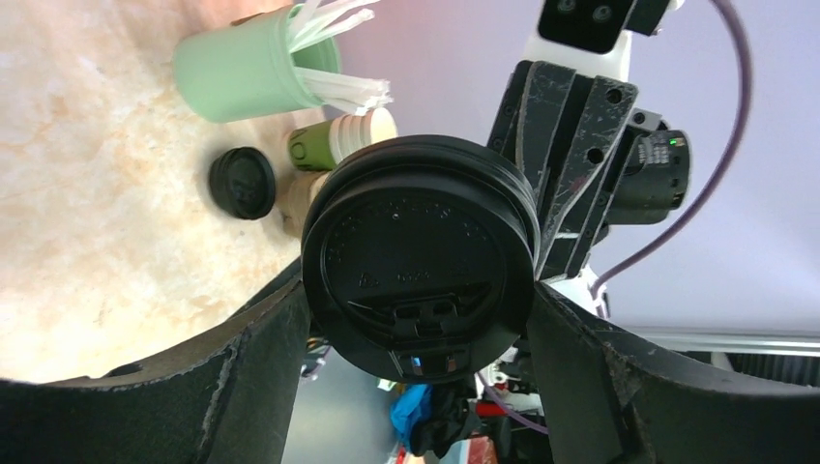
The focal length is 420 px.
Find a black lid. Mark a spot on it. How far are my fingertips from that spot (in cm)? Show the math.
Where the fingertips would meet: pixel (416, 286), depth ≈ 14.9 cm
Black lid: pixel (240, 176), depth ≈ 52.0 cm
Forward = object depth − fingertip depth = 52.0 − 14.9 = 37.1 cm
Right of the fingertips ≈ -22.0 cm
Down from the fingertips ≈ -8.9 cm
Straight-line distance = √(forward² + right² + down²) = √(37.1² + (-22.0)² + (-8.9)²) = 44.0 cm
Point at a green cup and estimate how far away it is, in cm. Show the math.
Pixel: (240, 84)
Edges: (175, 79), (337, 50)
Span in pixels = √((337 − 175)² + (79 − 50)²) = 165 px
Actual span ≈ 18.9 cm
Depth = focal length × actual span ÷ span in pixels = 420 × 18.9 ÷ 165 = 48.1 cm
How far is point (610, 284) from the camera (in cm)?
81.3
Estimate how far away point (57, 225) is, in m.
0.358
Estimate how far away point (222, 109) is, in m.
0.494
